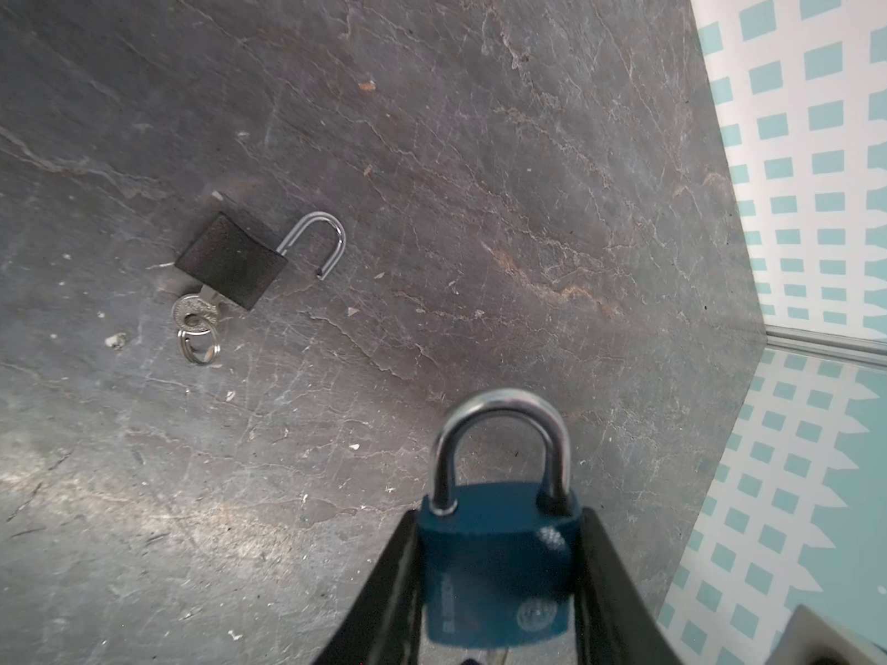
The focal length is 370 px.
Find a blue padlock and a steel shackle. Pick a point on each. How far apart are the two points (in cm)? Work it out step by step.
Blue padlock: pixel (499, 532), depth ≈ 7.8 cm
Steel shackle: pixel (514, 403), depth ≈ 7.9 cm
Difference across the image ≈ 2.6 cm
Depth difference = 7.9 − 7.8 = 0.1 cm
Total distance = √(difference across the image² + depth difference²) = √(2.6² + 0.1²) = 2.6 cm
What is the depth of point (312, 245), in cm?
19.1
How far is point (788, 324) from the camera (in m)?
0.701
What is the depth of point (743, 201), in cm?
55.9
